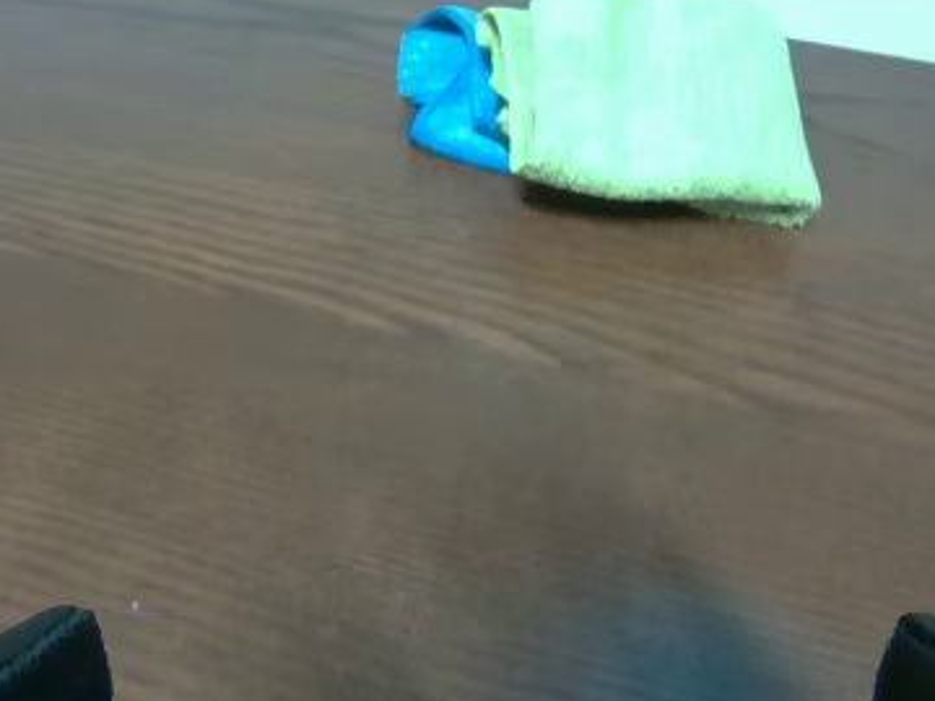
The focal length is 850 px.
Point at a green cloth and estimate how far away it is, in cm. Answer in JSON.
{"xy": [642, 79], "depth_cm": 38.2}
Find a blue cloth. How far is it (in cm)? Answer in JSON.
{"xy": [440, 58], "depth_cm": 42.7}
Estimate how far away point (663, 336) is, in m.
0.34
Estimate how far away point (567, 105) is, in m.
0.36
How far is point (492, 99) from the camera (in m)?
0.40
